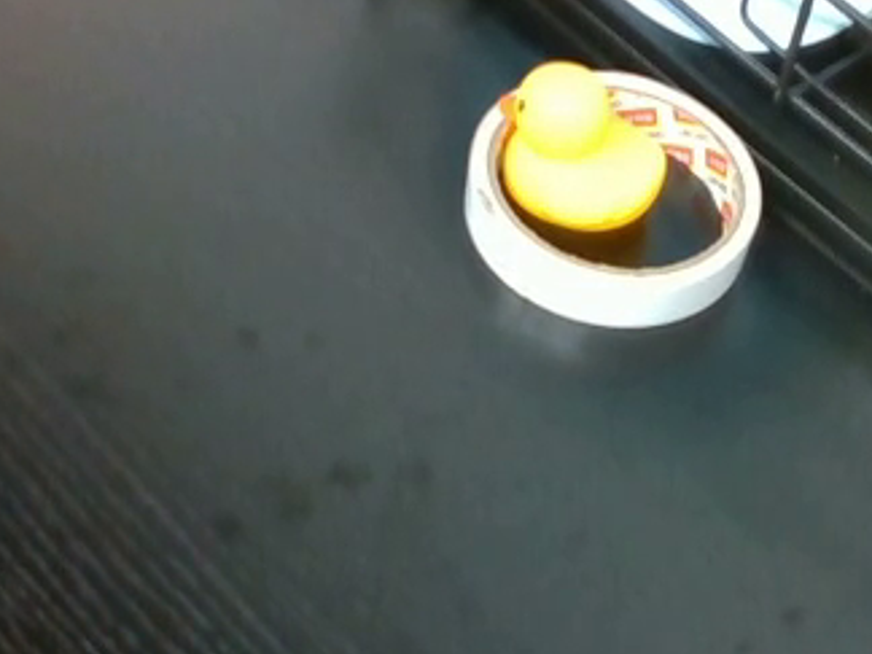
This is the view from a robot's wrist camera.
* **depth to the yellow duck at pixel x=582, y=170:** 20 inches.
* **the yellow duck at pixel x=582, y=170_width:** 2 inches.
